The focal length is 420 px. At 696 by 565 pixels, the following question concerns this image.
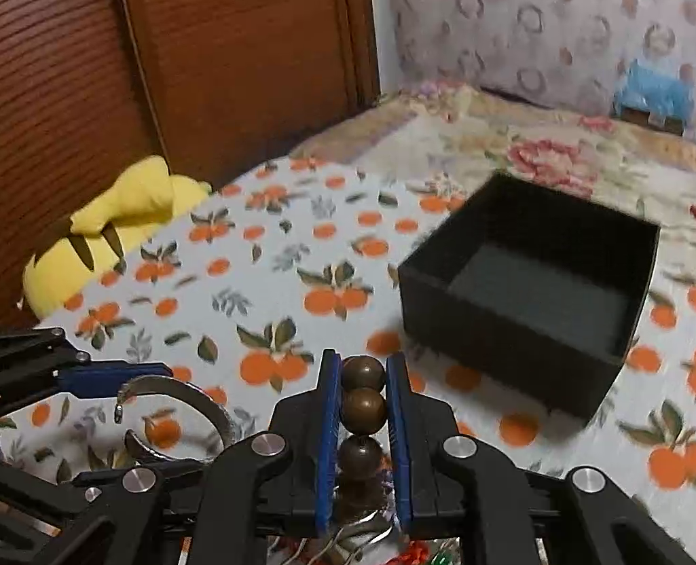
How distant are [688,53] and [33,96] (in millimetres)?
2312

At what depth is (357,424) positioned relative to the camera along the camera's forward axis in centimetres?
10.5

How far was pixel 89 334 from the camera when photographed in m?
0.306

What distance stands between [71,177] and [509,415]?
0.911m

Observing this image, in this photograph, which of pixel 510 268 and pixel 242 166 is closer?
pixel 510 268

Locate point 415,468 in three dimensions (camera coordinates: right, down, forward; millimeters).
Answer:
(13, 38, 79)

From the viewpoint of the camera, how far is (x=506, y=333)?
0.642 feet

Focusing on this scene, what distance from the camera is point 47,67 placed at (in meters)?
0.592

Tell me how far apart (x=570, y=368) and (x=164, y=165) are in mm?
714

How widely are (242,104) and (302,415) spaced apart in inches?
41.87

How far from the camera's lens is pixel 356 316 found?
28.2 cm

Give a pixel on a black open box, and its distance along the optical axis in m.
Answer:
[529,293], 0.270 m

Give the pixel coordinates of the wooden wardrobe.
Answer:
(26, 7)

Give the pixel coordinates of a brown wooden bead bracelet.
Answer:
(364,405)

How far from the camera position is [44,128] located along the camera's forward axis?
0.643 m

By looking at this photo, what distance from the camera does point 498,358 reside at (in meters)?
0.212

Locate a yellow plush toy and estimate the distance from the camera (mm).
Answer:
(115, 231), 618 mm

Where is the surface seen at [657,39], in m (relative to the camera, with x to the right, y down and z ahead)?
(1.382, -1.071, 1.246)

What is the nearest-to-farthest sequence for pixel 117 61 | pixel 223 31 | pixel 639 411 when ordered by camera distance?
pixel 639 411 → pixel 117 61 → pixel 223 31

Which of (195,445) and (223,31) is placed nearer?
(195,445)

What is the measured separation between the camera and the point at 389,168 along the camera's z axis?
97.7cm
